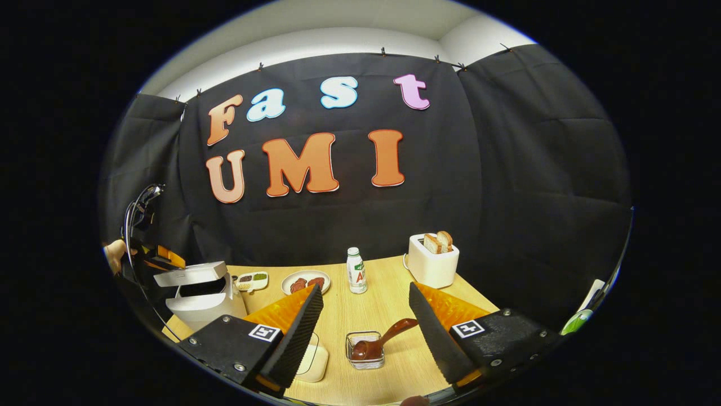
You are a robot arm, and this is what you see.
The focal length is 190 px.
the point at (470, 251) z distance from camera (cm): 95.2
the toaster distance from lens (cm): 51.0
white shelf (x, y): Not found
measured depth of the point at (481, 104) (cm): 73.4
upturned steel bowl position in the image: Can't see any upturned steel bowl
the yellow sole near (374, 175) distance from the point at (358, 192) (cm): Yellow sole not visible
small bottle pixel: (354, 270)
